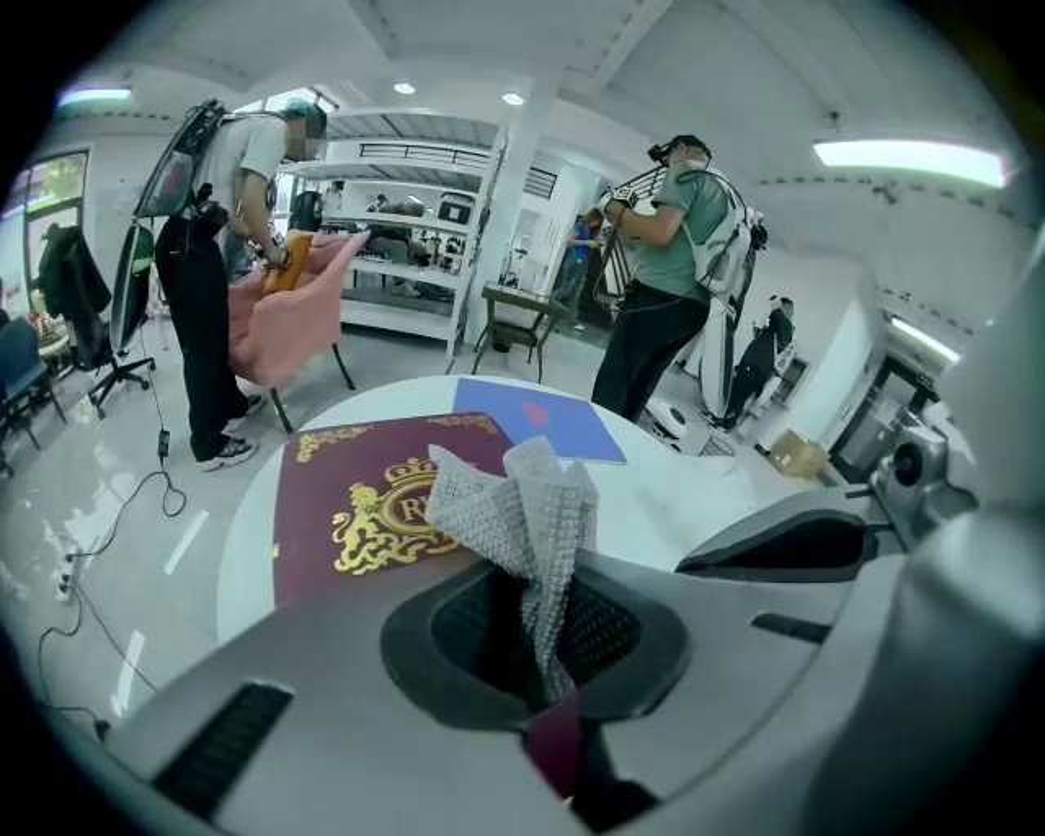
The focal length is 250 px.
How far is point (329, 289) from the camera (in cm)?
86.5
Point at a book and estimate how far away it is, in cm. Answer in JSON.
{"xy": [528, 413], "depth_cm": 31.6}
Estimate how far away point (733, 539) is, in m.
0.095
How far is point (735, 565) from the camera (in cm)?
8.7
